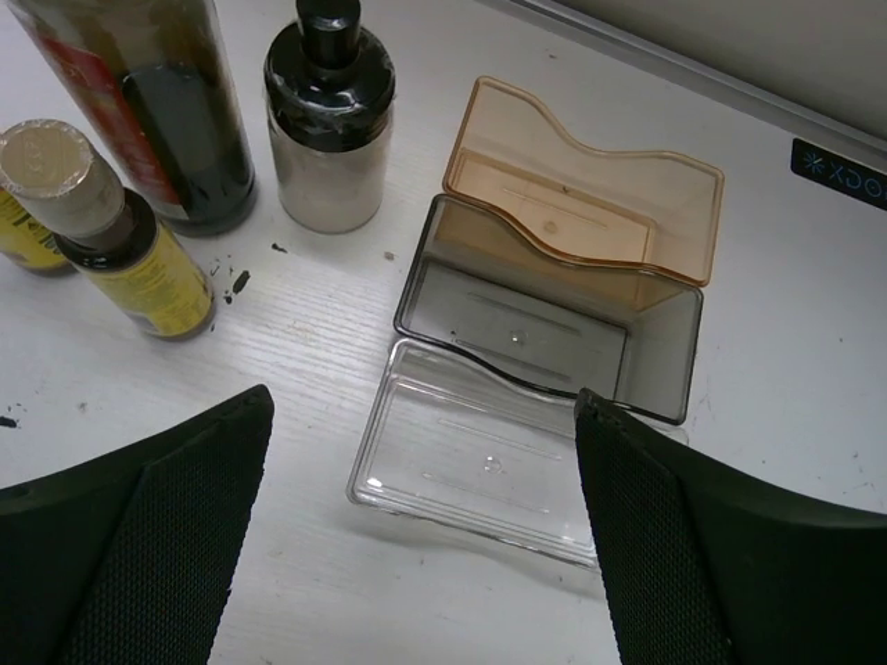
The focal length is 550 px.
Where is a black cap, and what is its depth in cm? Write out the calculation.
Pixel: (325, 35)
Opposite edges: (302, 34), (359, 34)
Size in the image = 359 − 302 = 57 px
True size ≈ 2.3 cm
Distance = focal length × true size / size in the image = 550 × 2.3 / 57 = 22.2 cm
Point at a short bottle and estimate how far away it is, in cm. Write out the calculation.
Pixel: (106, 227)
Opposite edges: (70, 262), (141, 195)
Size in the image = √((141 − 70)² + (262 − 195)²) = 98 px
True size ≈ 3.6 cm
Distance = focal length × true size / size in the image = 550 × 3.6 / 98 = 20.2 cm
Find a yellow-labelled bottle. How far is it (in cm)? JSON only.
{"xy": [25, 241], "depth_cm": 25.8}
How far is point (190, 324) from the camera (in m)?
0.288
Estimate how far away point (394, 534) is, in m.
0.301
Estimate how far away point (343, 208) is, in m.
0.307
